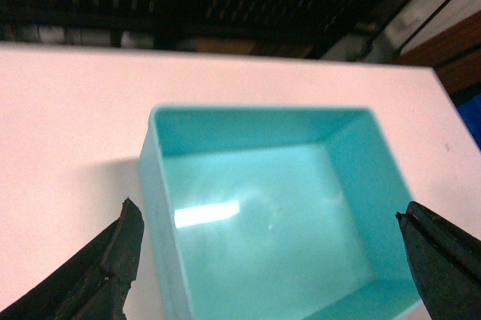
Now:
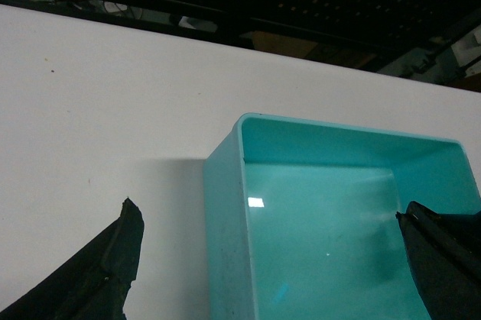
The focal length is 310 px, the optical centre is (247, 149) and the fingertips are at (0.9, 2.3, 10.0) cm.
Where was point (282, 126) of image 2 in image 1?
[197, 115]
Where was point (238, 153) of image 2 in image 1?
[156, 147]
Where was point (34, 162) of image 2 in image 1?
out of view
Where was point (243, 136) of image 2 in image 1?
[159, 130]
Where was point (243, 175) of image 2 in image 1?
[163, 169]
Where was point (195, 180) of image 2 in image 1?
[132, 177]
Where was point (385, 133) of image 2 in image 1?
[302, 110]
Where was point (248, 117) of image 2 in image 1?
[159, 109]
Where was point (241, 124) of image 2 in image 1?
[153, 118]
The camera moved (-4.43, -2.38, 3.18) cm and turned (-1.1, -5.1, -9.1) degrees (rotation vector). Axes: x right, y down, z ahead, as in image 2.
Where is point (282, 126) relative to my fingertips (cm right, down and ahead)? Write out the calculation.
Same point in image 1: (197, 115)
Lens distortion: small
Corrected for the turn = (197, 115) rotated by (1.1, 5.1, 9.1) degrees = (231, 104)
Parallax in x = 231 - 282 = -51 px
Pixels from centre = 231 - 247 = -16 px
Depth = (focal length * move right - pixels from centre * move ahead) / parallax = (310 * (-4.43) - (-16) * 3.18) / (-51) = (-1373.3 - (-50.88)) / (-51) = -1322.42 / (-51) = 25.9 cm
Right of the camera = (x - centre x) * depth / focal length = (282 - 247) * 25.9 / 310 = 2.9 cm
Down from the camera = (y - centre y) * depth / focal length = (126 - 149) * 25.9 / 310 = -1.9 cm
From the fingertips = (right, down, depth) - fingertips = (2.9, -1.9, 25.9) - (0.9, 2.3, 10.0) = (2.0, -4.2, 15.9) cm
Between the fingers? no
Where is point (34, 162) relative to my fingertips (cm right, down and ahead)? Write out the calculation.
Same point in image 1: out of view, so can't triangulate
Depth by eye ≈ 25.0 cm
Right of the camera = (x - centre x) * depth / focal length = (34 - 247) * 25.0 / 310 = -17.2 cm
Down from the camera = (y - centre y) * depth / focal length = (162 - 149) * 25.0 / 310 = 1.0 cm
From the fingertips = (right, down, depth) - fingertips = (-17.2, 1.0, 25.0) - (0.9, 2.3, 10.0) = (-18.1, -1.3, 15.0) cm
Between the fingers? no
